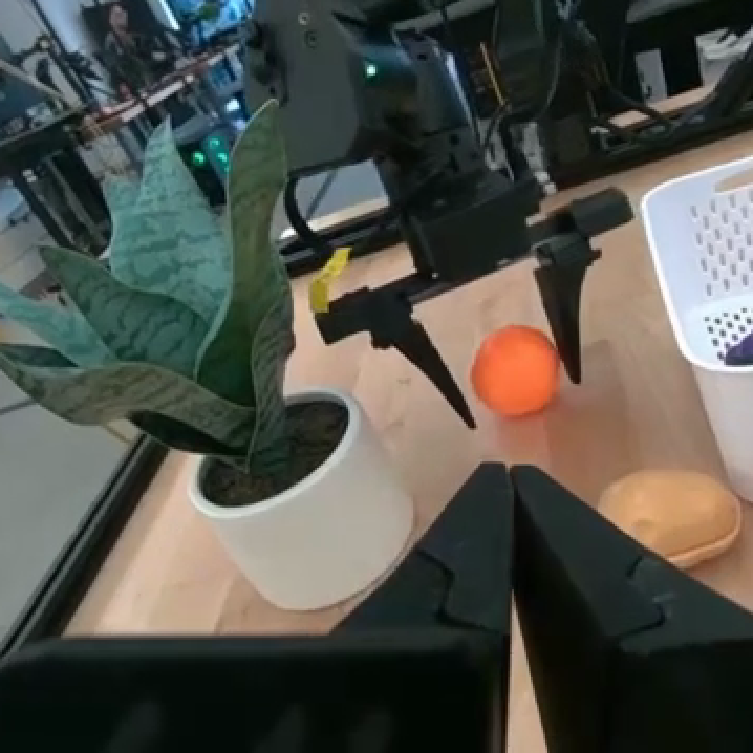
<question>Which of the orange ball @ (514, 372) and the white pot @ (313, 542) is at the front, depth-wise?</question>
<answer>white pot</answer>
<question>How wide is the orange ball @ (514, 372) where the fingers would close on it in mm? A rough figure will do.</question>
<answer>48</answer>
<question>From this vantage point, how far off is the green spiky plant @ (145, 313) in mm? A rough figure will do.</question>
<answer>285</answer>
<question>Determine the distance from the green spiky plant @ (145, 313) to the orange ball @ (514, 372). In mm, please. A rough figure will do.</question>
<answer>194</answer>
